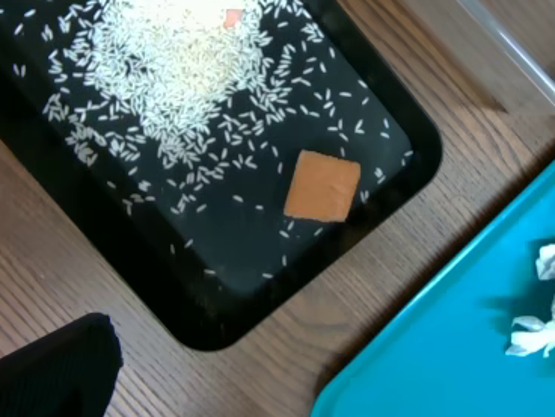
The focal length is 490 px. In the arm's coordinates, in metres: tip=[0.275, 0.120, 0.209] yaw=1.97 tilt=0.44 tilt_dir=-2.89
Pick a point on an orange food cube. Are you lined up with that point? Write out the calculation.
Orange food cube: pixel (328, 174)
Where the gripper would land: (325, 217)
Error right in the image ≈ 0.001 m
Error up in the image ≈ 0.026 m
Image right, in the arm's axes = (cos(yaw), sin(yaw)) = (cos(1.97), sin(1.97)) = (-0.389, 0.921)
Image up, in the arm's axes = (-sin(yaw), cos(yaw)) = (-0.921, -0.389)
Move = error right × image right + error up × image up = 0.001 × (-0.389, 0.921) + 0.026 × (-0.921, -0.389) = (-0.024, -0.009) m
New position = tip + move = (0.275, 0.120) + (-0.024, -0.009) = (0.251, 0.111) m
Length of the move = √((-0.024)² + (-0.009)²) = 0.026 m
Lined up (within 0.02 m)? 0.026 ≥ 0.02, so no
